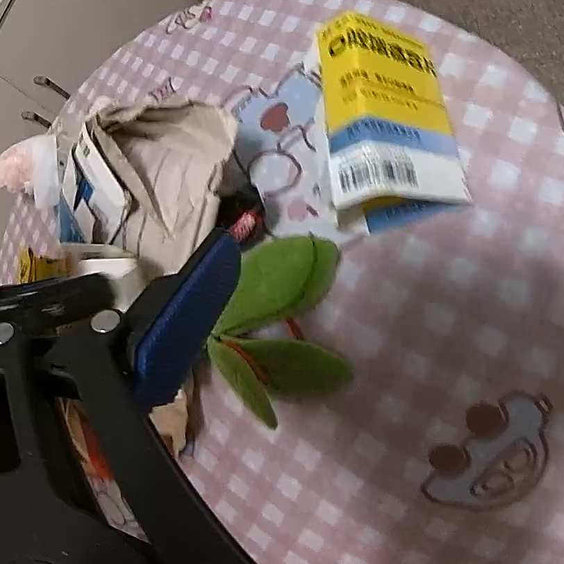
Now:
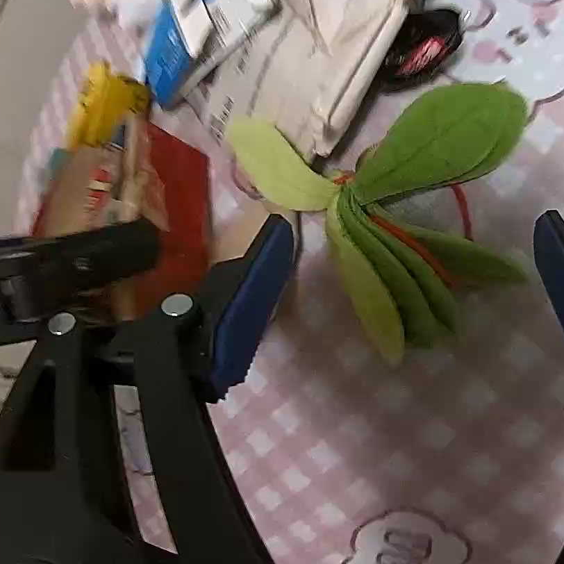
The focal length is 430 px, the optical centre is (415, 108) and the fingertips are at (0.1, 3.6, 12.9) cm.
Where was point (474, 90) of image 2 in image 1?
[286, 242]
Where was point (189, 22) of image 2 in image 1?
[79, 216]
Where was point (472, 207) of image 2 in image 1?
[306, 337]
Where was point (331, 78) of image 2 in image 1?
[178, 257]
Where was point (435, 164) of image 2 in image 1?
[263, 301]
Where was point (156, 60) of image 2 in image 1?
[67, 240]
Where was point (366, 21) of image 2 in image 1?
[191, 211]
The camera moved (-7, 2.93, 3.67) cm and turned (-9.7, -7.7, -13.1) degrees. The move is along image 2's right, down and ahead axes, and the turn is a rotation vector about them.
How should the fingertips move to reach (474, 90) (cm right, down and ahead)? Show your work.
Same point in image 1: (286, 242)
Lens distortion: too large to triangulate
Depth by eye ≈ 17.3 cm
Right of the camera = (x - centre x) · depth / focal length = (474 - 415) · 17.3 / 430 = 2.4 cm
Down from the camera = (y - centre y) · depth / focal length = (90 - 108) · 17.3 / 430 = -0.7 cm
From the fingertips = (right, down, depth) - fingertips = (2.4, -0.7, 17.3) - (0.1, 3.6, 12.9) = (2.3, -4.3, 4.4) cm
Would the fingertips close on that exact spot? no
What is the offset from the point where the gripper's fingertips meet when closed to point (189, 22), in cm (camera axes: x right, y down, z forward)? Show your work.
Same point in image 1: (79, 216)
Lens distortion: too large to triangulate
Depth by eye ≈ 19.3 cm
Right of the camera ≈ -11.5 cm
Down from the camera ≈ -4.4 cm
From the fingertips = (right, down, depth) - fingertips = (-11.5, -4.4, 19.3) - (0.1, 3.6, 12.9) = (-11.6, -8.0, 6.4) cm
Would the fingertips close on that exact spot? no
